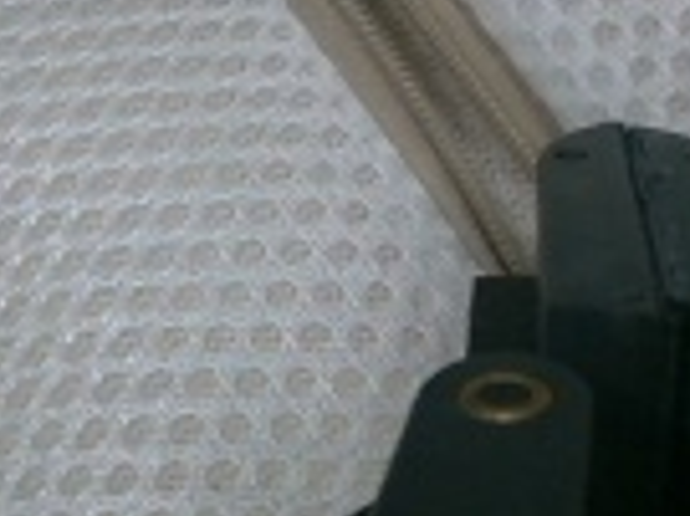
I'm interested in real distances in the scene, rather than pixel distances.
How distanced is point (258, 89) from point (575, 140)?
1.63 inches

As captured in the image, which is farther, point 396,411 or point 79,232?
point 79,232

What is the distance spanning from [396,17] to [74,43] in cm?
3.5

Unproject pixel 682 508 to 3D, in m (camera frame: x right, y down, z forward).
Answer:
(0.022, 0.017, 0.072)

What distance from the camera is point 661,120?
10.8 centimetres

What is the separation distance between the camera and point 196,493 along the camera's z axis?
0.344 ft

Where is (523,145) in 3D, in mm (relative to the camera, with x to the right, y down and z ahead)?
(18, -11, 111)

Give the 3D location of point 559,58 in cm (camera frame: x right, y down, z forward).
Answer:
(2.3, -2.1, 11.5)

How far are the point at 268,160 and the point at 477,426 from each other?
59 millimetres

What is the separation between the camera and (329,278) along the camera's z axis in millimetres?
112

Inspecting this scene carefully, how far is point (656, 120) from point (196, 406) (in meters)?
0.053

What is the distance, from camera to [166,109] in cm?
12.2

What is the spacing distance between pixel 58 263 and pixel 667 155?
0.064 m

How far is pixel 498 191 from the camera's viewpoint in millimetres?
107

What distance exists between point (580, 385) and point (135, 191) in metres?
0.066

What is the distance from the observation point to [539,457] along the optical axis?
62 millimetres

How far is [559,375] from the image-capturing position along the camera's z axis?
6.9cm

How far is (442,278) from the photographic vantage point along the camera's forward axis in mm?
100

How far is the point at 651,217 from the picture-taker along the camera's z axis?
8.0 centimetres
